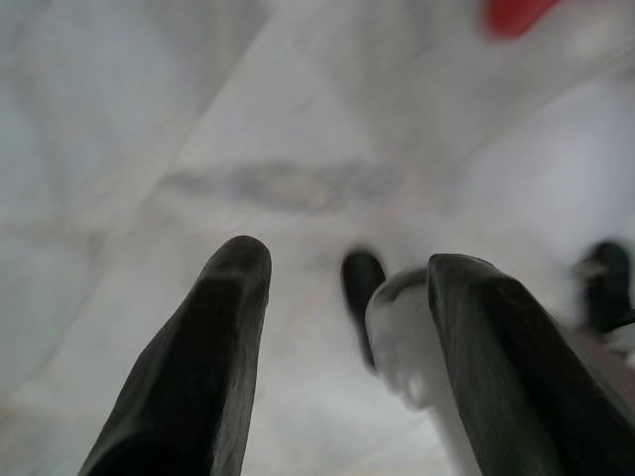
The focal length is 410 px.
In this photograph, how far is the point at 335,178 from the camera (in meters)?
0.629

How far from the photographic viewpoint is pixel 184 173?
2.114ft

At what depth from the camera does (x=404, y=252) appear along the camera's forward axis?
24.72 inches

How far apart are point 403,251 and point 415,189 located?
0.317 feet

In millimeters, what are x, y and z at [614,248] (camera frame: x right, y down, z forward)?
(444, 16, 607)

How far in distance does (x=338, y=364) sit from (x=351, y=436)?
0.387 feet

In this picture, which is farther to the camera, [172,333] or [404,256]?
[404,256]

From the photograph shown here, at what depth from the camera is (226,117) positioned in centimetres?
63.8

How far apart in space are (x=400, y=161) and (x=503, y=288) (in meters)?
0.574

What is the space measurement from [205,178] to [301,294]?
0.774 feet

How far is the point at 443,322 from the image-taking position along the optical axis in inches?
3.64

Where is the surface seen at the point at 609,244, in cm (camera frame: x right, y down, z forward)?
(43.9, 1.0, 61.2)

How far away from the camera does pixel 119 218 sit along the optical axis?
25.88 inches

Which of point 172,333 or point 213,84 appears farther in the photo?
point 213,84

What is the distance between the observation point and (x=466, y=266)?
8.7cm

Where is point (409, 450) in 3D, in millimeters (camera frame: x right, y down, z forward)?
(139, 336, 635)

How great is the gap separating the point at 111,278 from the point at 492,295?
27.38 inches

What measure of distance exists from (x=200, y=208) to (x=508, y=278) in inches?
24.09

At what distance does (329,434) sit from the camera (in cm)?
63.9

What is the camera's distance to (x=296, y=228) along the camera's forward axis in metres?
0.634
